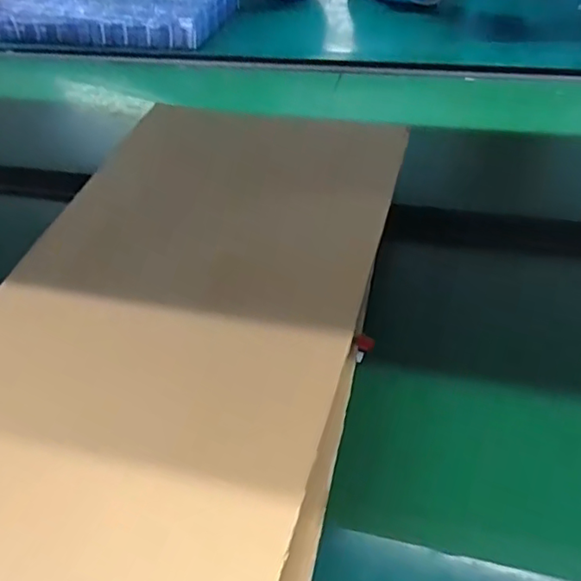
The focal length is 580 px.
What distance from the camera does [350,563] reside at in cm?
35.6

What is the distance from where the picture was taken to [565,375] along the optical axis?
2.500 feet

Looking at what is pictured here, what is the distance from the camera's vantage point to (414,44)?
40.16 inches

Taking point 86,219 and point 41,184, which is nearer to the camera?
point 86,219

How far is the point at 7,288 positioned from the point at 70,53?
23.45 inches

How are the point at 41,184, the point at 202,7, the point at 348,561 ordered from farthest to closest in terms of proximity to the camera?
the point at 41,184 → the point at 202,7 → the point at 348,561

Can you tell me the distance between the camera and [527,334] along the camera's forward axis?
78.1 centimetres

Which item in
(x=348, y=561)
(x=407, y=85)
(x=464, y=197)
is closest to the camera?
(x=348, y=561)

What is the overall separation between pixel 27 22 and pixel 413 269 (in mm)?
696

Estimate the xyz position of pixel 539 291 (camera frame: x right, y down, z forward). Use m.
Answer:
(0.332, 0.001, 0.778)

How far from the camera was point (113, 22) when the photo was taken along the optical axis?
0.847m

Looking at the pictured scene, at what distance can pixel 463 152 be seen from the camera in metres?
0.950

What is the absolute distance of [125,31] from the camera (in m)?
0.855

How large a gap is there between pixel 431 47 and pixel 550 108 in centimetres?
32.8

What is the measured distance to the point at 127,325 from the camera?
50.3 cm

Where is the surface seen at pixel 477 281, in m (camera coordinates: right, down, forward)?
(0.255, -0.012, 0.795)

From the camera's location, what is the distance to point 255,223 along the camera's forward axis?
1.824ft

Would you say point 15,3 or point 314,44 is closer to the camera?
point 15,3

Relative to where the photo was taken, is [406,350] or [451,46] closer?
[406,350]

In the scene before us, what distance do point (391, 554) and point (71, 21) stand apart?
863mm

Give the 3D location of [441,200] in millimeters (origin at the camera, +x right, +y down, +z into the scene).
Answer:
(254, -151, 977)

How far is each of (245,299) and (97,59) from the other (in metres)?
0.583

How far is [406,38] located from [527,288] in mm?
515
